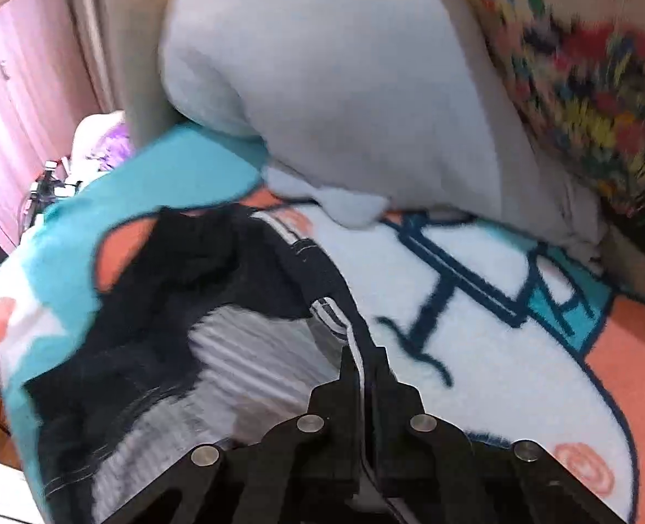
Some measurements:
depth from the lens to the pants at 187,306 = 18 cm
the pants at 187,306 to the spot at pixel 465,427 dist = 16 cm
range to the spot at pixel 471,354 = 16 cm
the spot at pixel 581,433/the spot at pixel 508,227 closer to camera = The spot at pixel 581,433
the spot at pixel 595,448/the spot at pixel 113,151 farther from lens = The spot at pixel 113,151
